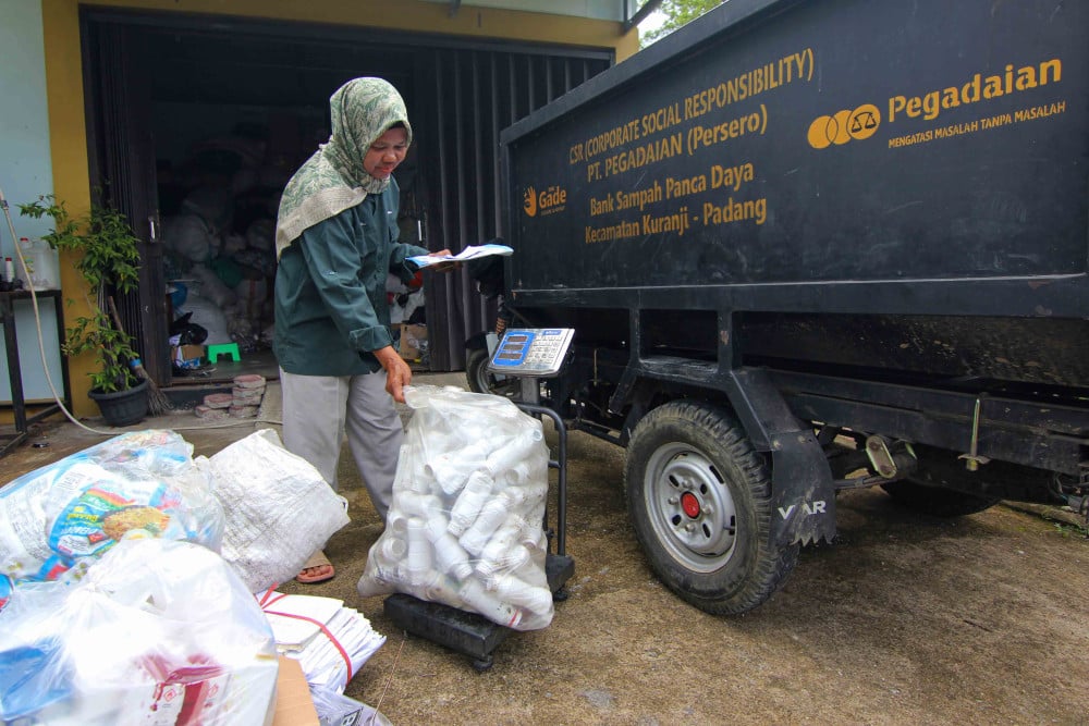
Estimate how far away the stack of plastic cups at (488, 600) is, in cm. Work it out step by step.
Opposite edges: (460, 586), (514, 626)
Physical span ≈ 19.1 cm
Apparent span = sqrt((514 - 460)^2 + (626 - 586)^2) = 67 px
Focal length ≈ 640 px
Distance = focal length * physical span / apparent span = 640 * 19.1 / 67 = 182.4 cm
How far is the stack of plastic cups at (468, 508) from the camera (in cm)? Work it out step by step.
Opposite edges: (488, 473), (451, 533)
Physical span ≈ 19.9 cm
Apparent span = sqrt((488 - 451)^2 + (533 - 473)^2) = 70 px
Distance = focal length * physical span / apparent span = 640 * 19.9 / 70 = 181.9 cm
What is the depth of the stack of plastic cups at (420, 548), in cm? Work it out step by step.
Opposite edges: (416, 518), (422, 586)
Physical span ≈ 19.8 cm
Apparent span = sqrt((422 - 416)^2 + (586 - 518)^2) = 68 px
Distance = focal length * physical span / apparent span = 640 * 19.8 / 68 = 186.4 cm
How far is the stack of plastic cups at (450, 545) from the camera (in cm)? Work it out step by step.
Opposite edges: (429, 519), (465, 579)
Physical span ≈ 19.8 cm
Apparent span = sqrt((465 - 429)^2 + (579 - 519)^2) = 70 px
Distance = focal length * physical span / apparent span = 640 * 19.8 / 70 = 181.0 cm
